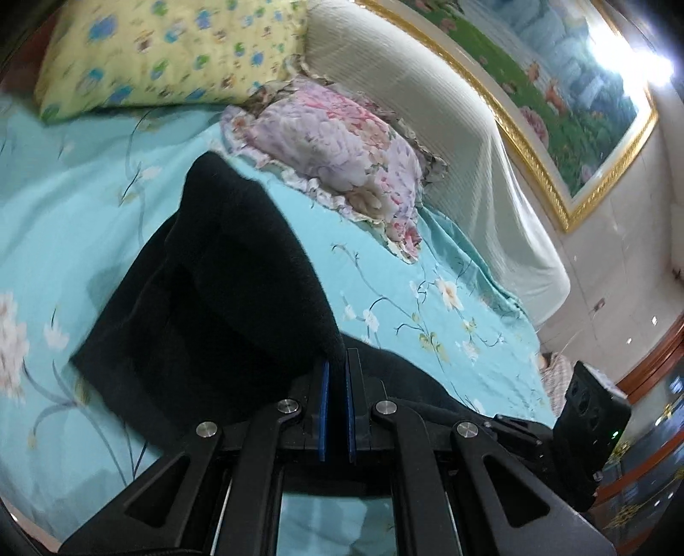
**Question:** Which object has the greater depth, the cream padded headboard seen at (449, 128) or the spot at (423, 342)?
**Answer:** The cream padded headboard seen at (449, 128)

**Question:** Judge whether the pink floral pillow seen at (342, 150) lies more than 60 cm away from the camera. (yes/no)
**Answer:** No

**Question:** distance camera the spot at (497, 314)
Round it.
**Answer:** 74 cm

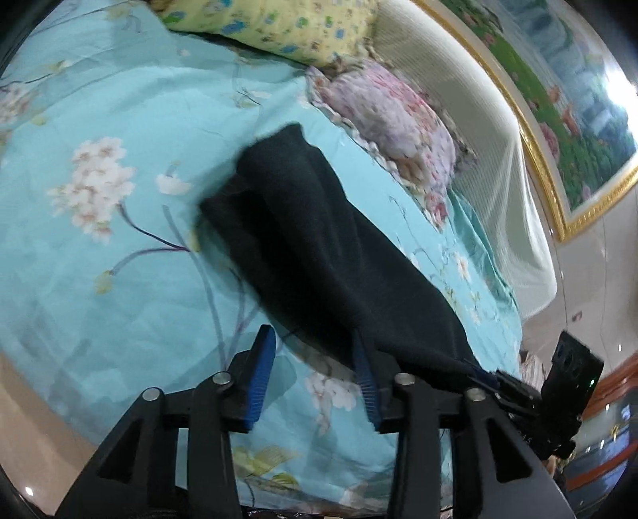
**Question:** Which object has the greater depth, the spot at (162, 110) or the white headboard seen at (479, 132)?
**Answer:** The white headboard seen at (479, 132)

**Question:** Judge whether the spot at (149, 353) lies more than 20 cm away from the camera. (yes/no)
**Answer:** No

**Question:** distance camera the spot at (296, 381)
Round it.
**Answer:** 14 cm

